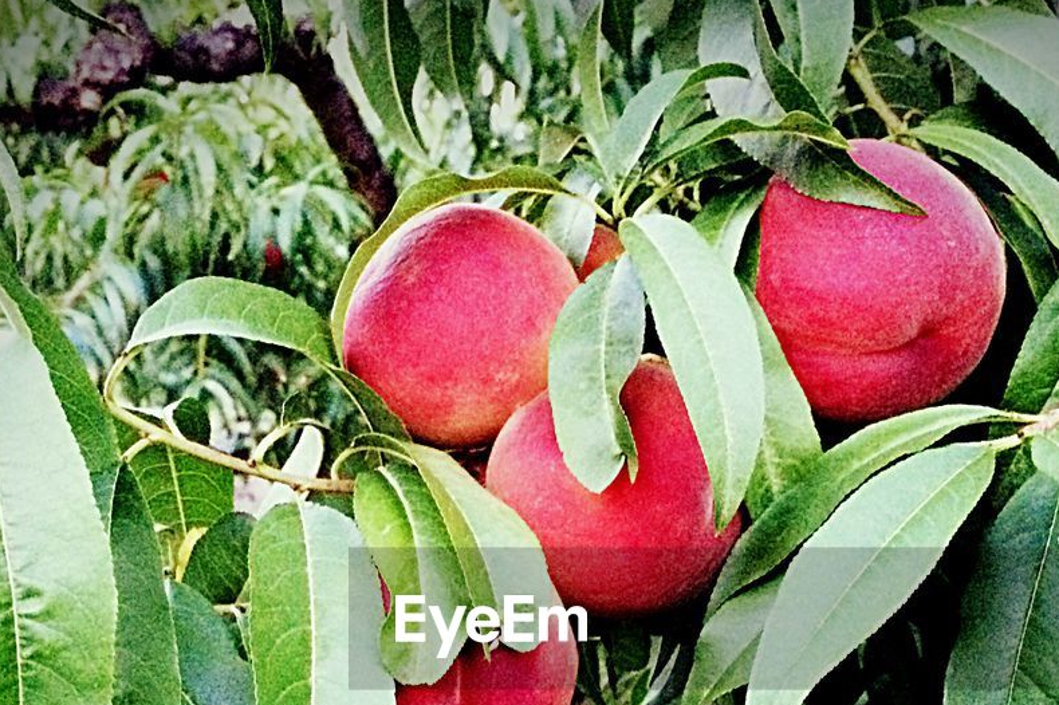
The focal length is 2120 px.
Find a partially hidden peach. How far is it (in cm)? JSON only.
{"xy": [882, 287], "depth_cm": 59.2}
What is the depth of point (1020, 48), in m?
0.631
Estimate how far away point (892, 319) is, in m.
0.596
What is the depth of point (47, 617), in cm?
47.5
